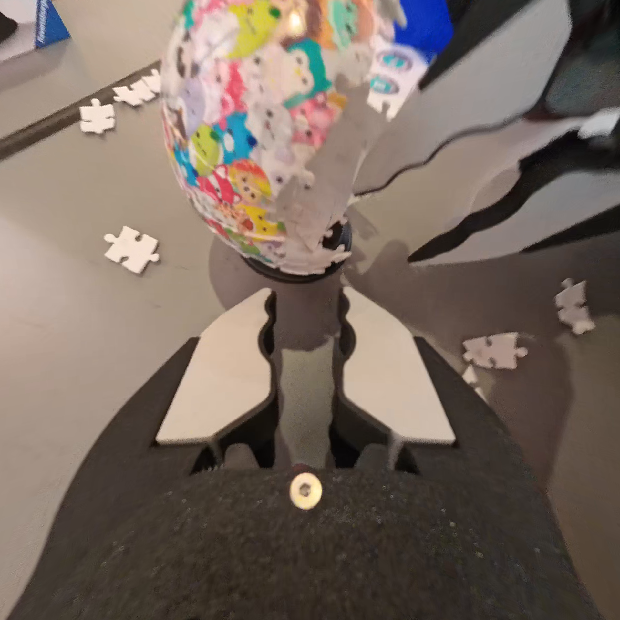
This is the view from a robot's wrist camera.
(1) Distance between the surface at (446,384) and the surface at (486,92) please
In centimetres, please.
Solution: 10.3 cm
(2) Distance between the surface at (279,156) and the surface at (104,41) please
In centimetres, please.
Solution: 35.2 cm
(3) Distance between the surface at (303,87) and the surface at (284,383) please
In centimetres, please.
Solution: 13.9 cm
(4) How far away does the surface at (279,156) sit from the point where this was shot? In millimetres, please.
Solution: 87 mm
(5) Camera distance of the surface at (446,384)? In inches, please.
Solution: 3.0 in
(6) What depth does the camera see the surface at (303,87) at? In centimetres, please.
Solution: 7.9 cm
